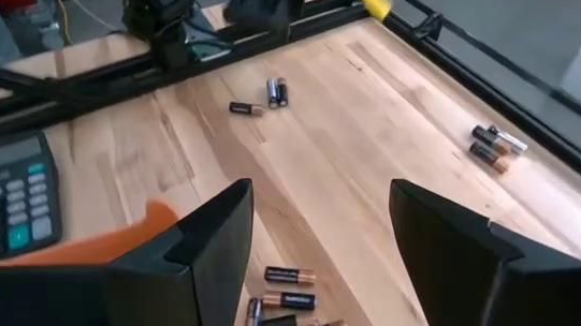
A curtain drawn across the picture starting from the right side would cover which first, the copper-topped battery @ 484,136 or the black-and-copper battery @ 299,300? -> The copper-topped battery.
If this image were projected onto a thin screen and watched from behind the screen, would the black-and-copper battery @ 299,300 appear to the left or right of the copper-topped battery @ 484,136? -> Right.
